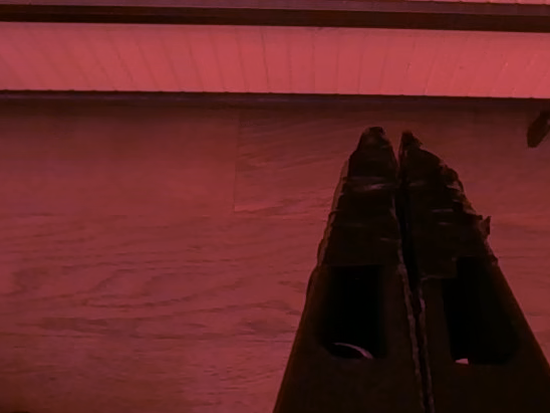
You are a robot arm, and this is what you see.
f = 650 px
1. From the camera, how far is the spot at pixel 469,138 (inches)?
Approx. 28.0in.
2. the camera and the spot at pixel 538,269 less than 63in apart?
Yep.
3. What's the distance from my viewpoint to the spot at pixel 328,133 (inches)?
Approx. 28.5in.
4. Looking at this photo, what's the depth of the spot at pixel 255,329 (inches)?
Approx. 25.9in.
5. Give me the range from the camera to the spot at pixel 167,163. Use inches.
Approx. 28.6in.
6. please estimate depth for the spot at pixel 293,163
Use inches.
Approx. 28.1in.
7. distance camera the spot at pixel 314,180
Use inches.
Approx. 27.8in.
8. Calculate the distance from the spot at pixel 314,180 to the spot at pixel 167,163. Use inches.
Approx. 6.4in.
